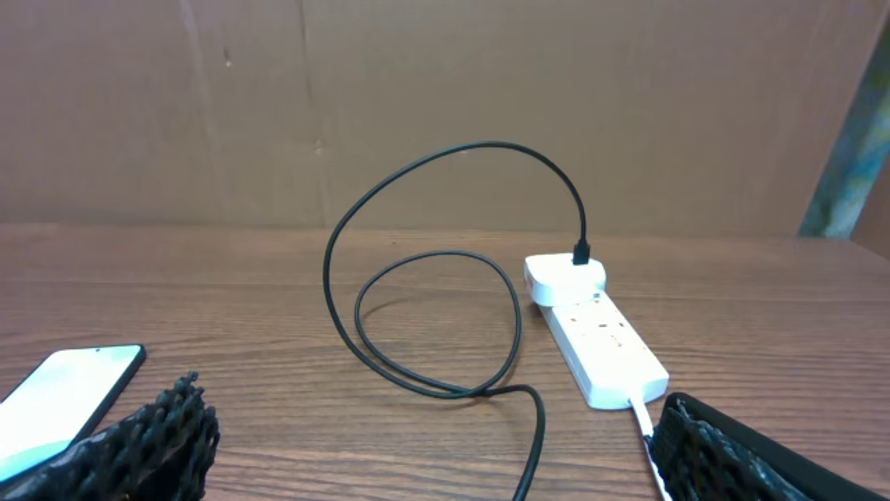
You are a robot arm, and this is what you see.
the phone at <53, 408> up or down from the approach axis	Down.
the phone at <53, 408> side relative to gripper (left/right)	Left.
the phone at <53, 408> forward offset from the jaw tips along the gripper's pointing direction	0.172 m.
